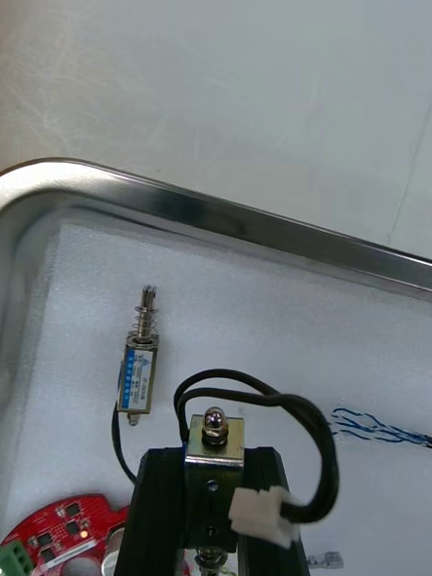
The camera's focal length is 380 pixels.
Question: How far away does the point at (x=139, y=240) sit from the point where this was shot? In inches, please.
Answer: ~6.3 inches.

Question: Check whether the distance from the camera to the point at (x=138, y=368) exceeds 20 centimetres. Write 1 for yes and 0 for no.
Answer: 0

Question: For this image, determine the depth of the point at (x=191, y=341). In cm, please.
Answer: ~17.3 centimetres.

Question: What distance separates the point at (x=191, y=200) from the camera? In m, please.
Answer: ~0.133 metres.

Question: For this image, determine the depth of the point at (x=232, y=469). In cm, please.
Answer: ~8.9 centimetres.

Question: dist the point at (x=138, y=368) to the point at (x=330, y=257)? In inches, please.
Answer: ~3.4 inches.

